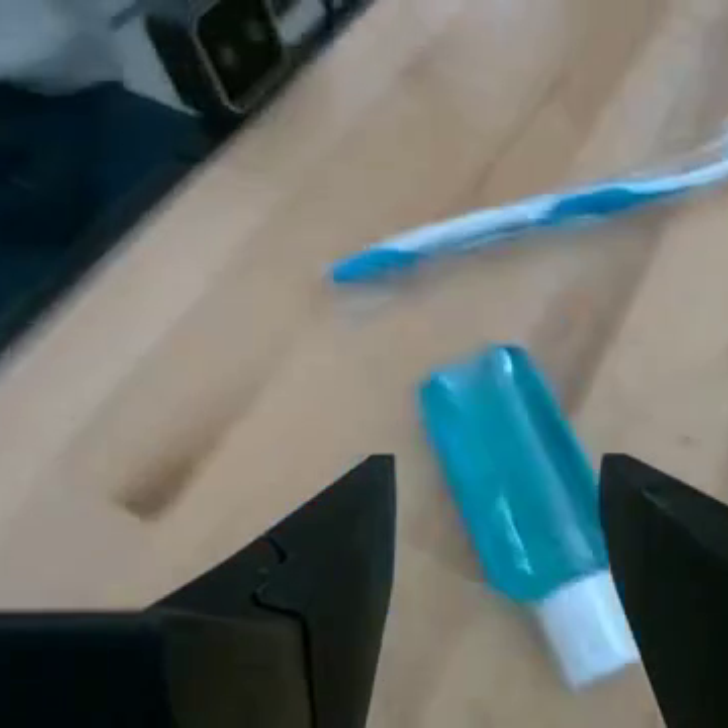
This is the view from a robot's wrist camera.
**Question:** Identify whether the white cap at <589, 629> is left or right of the gripper in the image.
**Answer:** right

**Question:** How much reach is still needed along the approach axis to get level with the white cap at <589, 629>, in m?
**Answer:** 0.028

**Question:** In the robot's wrist image, does the tool tip move up or down to aim at the white cap at <589, 629>?
**Answer:** down

